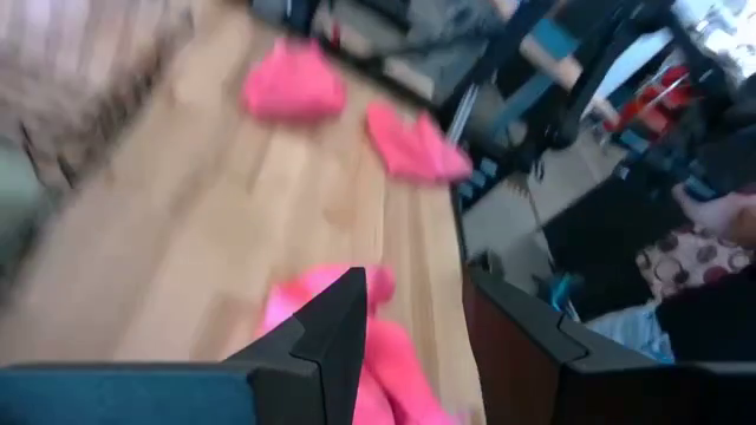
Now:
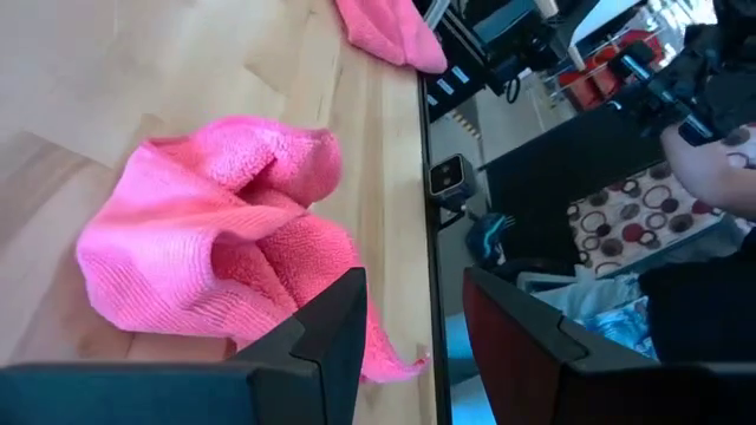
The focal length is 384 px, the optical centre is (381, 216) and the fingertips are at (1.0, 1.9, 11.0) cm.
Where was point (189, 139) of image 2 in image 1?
[297, 281]
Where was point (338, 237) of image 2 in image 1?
[397, 336]
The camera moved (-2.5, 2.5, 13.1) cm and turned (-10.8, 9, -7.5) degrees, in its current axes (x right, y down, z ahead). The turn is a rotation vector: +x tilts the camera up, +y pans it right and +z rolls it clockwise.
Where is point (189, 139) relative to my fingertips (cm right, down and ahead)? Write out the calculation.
In image 1: (297, 281)
Lens distortion: small
Without the rotation = (297, 281) rotated by (10.8, -9, 7.5) degrees = (229, 193)
Disparity in y = 193 - 139 = 54 px
Pixels from centre = 193 - 216 = -23 px
Depth = (focal length * move down - pixels from centre * move ahead) / disparity = (384 * 2.5 - (-23) * 13.1) / 54 = (960 - (-301.3)) / 54 = 1261.3 / 54 = 23.4 cm
Right of the camera = (x - centre x) * depth / focal length = (189 - 381) * 23.4 / 384 = -11.7 cm
Down from the camera = (y - centre y) * depth / focal length = (139 - 216) * 23.4 / 384 = -4.7 cm
Offset = (right, down, depth) - fingertips = (-11.7, -4.7, 23.4) - (1.0, 1.9, 11.0) = (-12.7, -6.6, 12.4) cm
Would closing now pinch that exact spot? no
